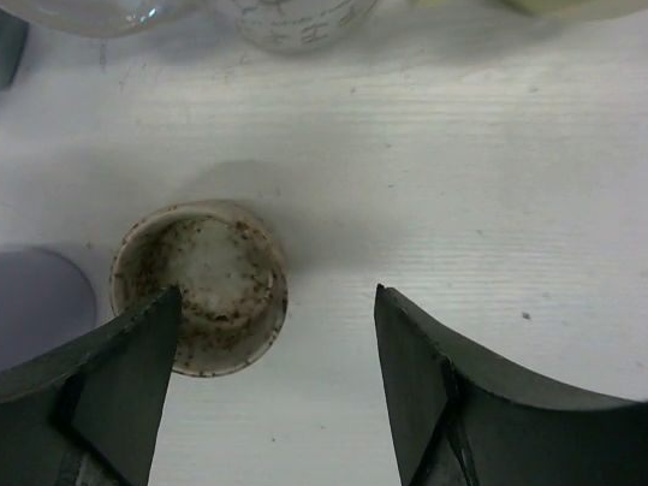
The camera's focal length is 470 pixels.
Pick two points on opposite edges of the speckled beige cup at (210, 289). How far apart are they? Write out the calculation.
Real size ≈ 7.0 cm
Endpoints: (140, 222), (270, 346)
Size in the image = √((270 − 140)² + (346 − 222)²) = 180 px
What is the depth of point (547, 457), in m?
0.054
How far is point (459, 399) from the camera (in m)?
0.080
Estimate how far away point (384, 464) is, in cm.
24.5
